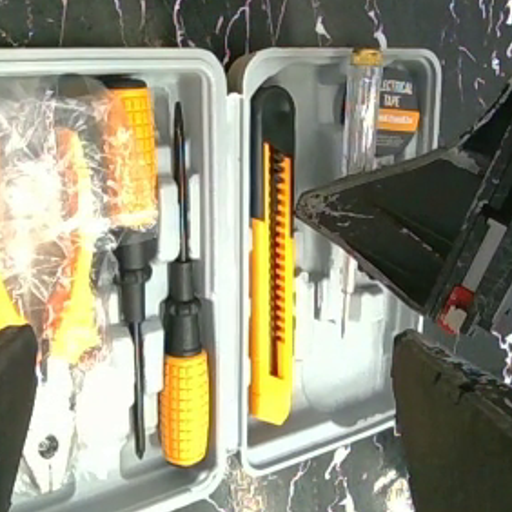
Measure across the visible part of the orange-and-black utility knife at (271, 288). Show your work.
Actual size ≈ 15.7 cm
Edge pixels: (270, 422), (273, 86)
Apparent size = √((273 - 270)² + (422 - 86)²) = 336 px
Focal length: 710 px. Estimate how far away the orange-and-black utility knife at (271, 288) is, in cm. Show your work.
Depth = focal length × actual size / apparent size = 710 × 15.7 / 336 = 33.2 cm
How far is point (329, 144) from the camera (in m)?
0.33
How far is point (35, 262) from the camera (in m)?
0.26
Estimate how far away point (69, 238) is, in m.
0.26
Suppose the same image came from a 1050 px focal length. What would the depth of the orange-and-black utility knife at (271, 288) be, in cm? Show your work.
Depth = focal length × actual size / apparent size = 1050 × 15.7 / 336 = 49.1 cm
